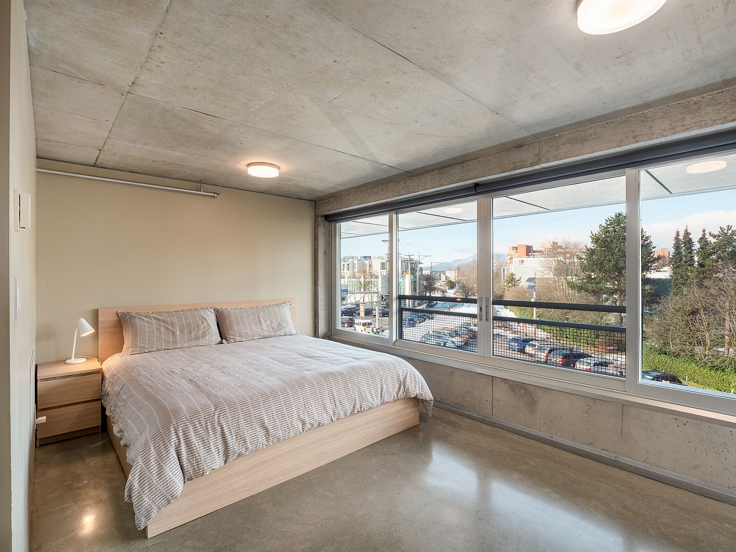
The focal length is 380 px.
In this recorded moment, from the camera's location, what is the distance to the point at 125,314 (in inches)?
146

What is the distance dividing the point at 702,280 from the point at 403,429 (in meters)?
2.47

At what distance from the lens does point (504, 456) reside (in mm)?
2879

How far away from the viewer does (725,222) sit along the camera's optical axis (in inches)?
94.5

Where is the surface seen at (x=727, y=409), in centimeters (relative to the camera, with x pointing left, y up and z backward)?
(-225, -84, -236)

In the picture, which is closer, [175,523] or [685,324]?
[175,523]

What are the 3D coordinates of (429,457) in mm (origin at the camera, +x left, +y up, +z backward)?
(-471, -1383, -2885)

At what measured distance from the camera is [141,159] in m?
3.49

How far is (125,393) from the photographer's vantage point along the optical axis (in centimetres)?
264

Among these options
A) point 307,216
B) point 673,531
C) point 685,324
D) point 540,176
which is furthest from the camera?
point 307,216

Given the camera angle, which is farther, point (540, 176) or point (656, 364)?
point (540, 176)

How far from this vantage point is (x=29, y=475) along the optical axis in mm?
2006

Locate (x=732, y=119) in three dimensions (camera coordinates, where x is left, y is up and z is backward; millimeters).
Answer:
(-2091, 897, -2164)

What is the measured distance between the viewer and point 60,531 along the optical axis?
2.03 m

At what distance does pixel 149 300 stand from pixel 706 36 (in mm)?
4707

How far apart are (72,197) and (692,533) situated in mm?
5244

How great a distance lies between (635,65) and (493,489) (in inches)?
101

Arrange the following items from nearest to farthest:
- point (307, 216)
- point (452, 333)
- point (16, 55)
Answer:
point (16, 55)
point (452, 333)
point (307, 216)

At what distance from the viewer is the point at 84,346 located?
363 centimetres

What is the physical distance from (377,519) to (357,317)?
3172 millimetres

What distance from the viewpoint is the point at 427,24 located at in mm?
1642

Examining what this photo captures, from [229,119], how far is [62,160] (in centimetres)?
208

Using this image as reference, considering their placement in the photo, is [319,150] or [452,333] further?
[452,333]
